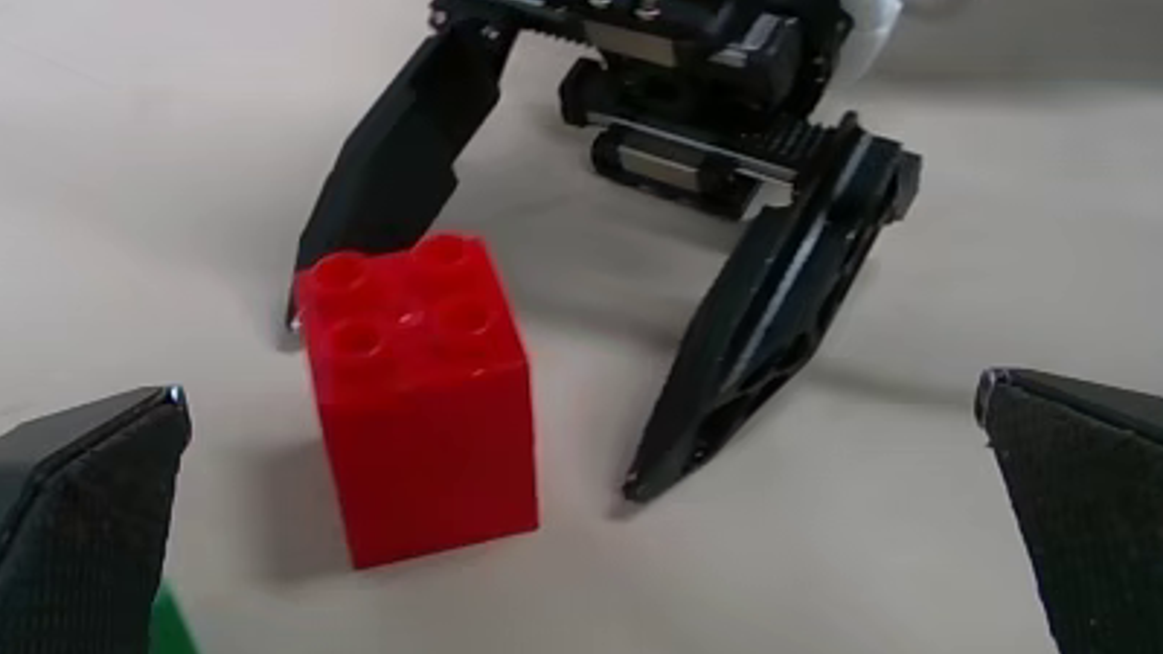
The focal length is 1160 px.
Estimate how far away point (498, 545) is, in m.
0.181
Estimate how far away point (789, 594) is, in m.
0.170
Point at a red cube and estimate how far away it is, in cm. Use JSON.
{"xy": [411, 329], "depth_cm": 16.1}
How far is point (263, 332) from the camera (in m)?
0.222
